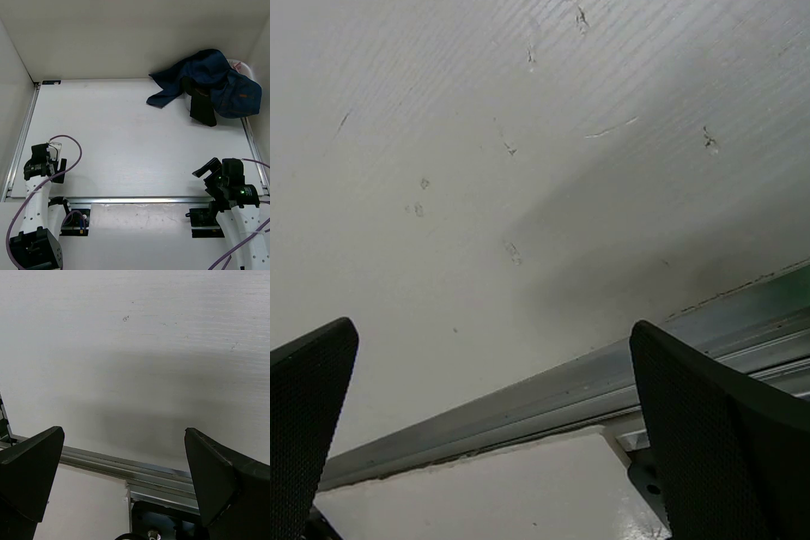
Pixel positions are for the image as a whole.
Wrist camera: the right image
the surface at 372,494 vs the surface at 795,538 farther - the surface at 372,494
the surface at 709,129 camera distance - 145 mm
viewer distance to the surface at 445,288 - 233 mm
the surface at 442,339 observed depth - 253 mm
